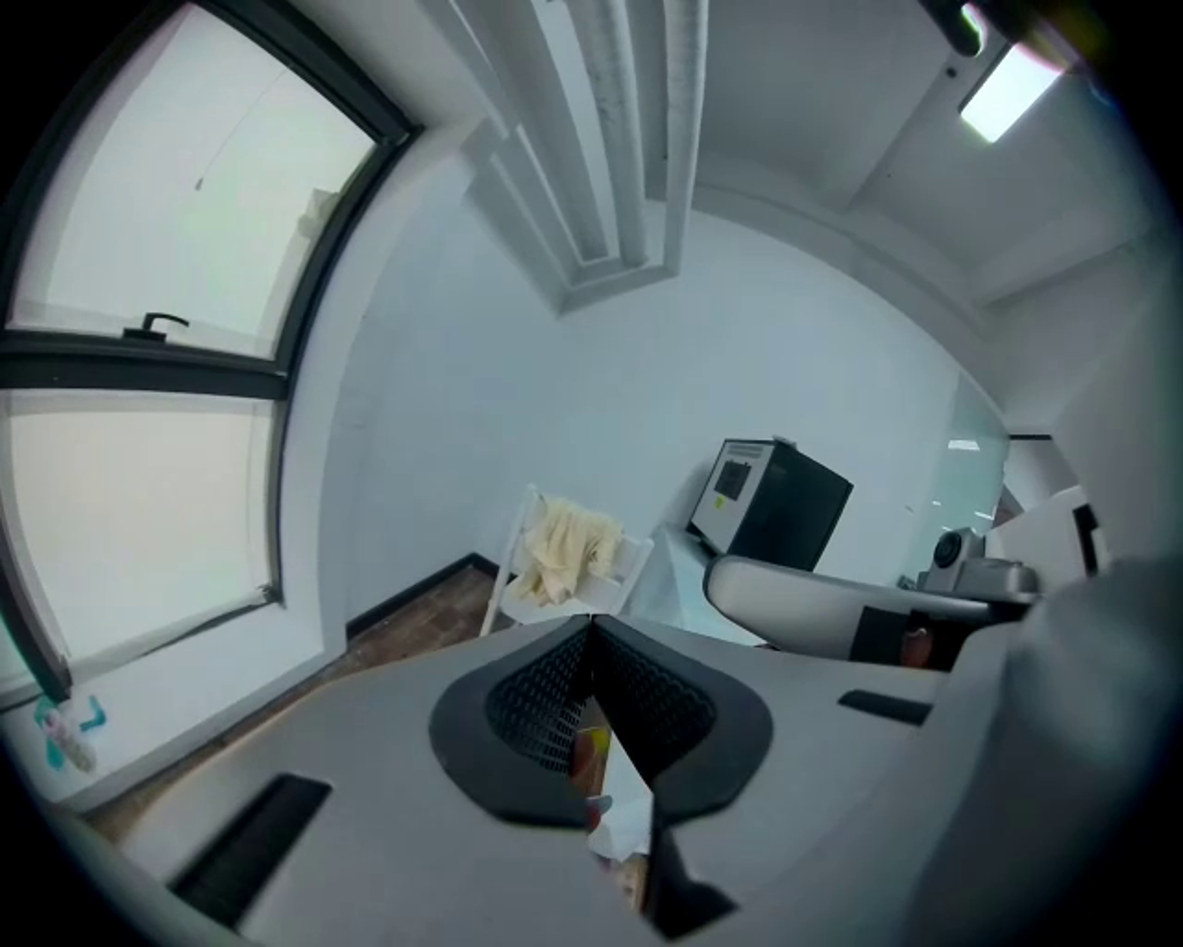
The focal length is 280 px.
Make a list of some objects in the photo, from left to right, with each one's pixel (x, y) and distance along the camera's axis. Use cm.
- cream cloth: [568, 541]; 65.0 cm
- white chair: [594, 594]; 69.4 cm
- black and white machine: [769, 502]; 80.4 cm

